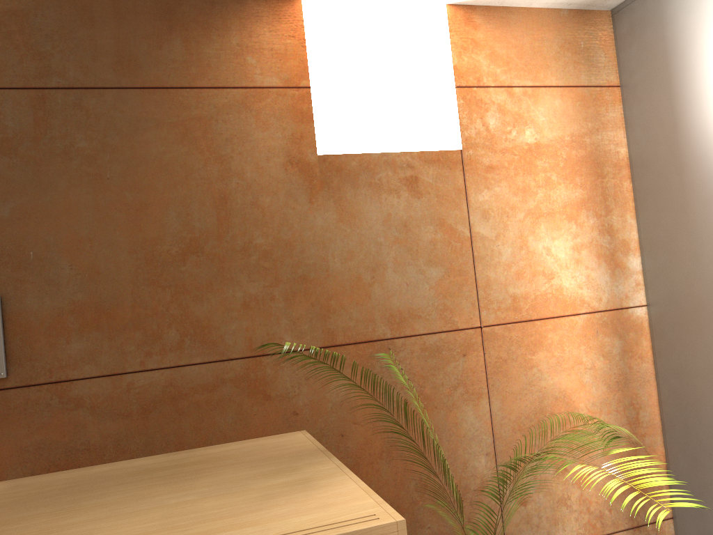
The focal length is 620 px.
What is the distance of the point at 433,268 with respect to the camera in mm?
2413

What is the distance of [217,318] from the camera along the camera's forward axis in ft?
7.11

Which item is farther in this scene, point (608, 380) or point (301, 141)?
point (608, 380)

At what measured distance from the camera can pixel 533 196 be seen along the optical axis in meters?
2.56

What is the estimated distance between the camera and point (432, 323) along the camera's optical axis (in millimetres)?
2396

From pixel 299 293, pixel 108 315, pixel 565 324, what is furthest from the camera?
pixel 565 324

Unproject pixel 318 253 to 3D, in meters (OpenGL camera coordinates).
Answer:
(-0.14, 0.05, -2.29)

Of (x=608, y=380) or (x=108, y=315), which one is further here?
(x=608, y=380)

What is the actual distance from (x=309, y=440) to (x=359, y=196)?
0.91 m

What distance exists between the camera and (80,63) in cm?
209

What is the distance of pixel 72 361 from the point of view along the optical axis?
2022 millimetres

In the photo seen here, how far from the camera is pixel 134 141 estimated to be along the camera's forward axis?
6.97 feet

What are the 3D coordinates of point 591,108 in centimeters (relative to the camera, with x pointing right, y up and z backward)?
(102, 69, -268)

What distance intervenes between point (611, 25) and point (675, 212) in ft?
2.96

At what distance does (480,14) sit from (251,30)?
96cm

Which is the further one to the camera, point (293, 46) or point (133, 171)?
point (293, 46)

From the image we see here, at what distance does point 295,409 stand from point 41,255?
3.28 feet

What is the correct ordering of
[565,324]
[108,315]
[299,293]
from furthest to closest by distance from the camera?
[565,324]
[299,293]
[108,315]

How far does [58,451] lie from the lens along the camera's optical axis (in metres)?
1.99

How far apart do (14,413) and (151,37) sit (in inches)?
52.7

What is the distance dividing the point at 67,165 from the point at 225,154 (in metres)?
0.52

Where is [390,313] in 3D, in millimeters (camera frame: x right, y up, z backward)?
(131, -176, -2351)

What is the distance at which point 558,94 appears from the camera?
2.63 meters
